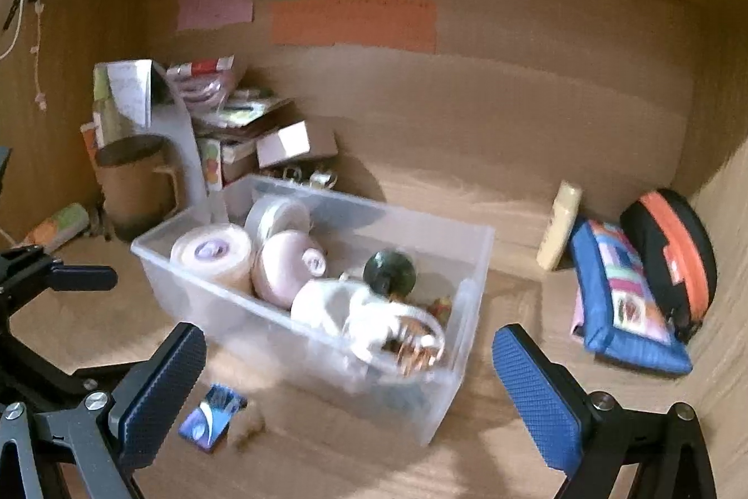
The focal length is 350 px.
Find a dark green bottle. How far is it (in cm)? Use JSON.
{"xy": [389, 273], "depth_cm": 24.9}
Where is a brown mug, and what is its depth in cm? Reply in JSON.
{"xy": [136, 190], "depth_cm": 33.6}
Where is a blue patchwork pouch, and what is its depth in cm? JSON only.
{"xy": [625, 301], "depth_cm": 20.8}
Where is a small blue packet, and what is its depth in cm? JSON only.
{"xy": [213, 415], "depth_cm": 19.4}
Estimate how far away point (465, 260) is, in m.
0.294
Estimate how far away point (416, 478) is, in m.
0.167
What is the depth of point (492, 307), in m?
0.301
